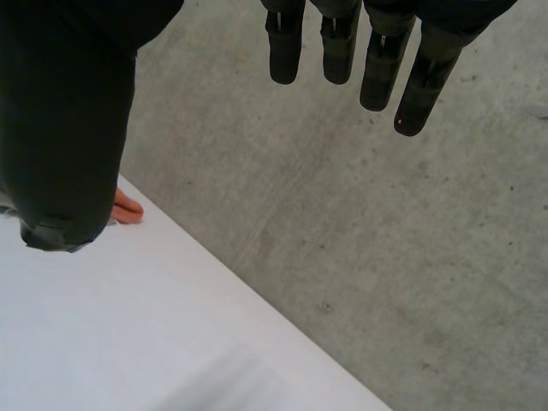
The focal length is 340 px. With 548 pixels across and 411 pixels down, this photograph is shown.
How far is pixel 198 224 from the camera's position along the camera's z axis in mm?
795

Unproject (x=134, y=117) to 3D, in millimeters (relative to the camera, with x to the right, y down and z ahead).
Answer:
(-358, -223, 879)

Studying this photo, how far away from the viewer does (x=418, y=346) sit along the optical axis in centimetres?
60.7

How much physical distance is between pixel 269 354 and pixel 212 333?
0.105m

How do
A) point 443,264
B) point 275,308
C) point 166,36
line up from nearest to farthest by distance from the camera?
1. point 443,264
2. point 275,308
3. point 166,36

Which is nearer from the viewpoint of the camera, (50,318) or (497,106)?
(50,318)

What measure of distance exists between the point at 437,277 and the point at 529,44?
0.419 meters

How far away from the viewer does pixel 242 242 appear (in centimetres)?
75.0

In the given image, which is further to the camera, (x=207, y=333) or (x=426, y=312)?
(x=426, y=312)

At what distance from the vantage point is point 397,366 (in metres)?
0.620

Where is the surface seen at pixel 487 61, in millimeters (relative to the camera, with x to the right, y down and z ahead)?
(373, -244, 575)

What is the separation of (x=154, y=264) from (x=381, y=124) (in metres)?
0.491

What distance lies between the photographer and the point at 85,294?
43.5cm

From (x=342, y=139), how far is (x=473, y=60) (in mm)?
260

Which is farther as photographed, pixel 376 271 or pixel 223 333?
pixel 376 271

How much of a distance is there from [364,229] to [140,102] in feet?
2.110

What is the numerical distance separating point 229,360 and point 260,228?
0.309 m

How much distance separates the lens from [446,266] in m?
0.593

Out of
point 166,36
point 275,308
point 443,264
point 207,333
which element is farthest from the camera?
point 166,36

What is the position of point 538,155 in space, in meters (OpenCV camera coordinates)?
(0.436, -0.077, 0.545)

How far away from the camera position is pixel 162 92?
84.6 cm

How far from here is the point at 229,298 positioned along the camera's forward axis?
637 millimetres

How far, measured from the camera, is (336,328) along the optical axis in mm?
665
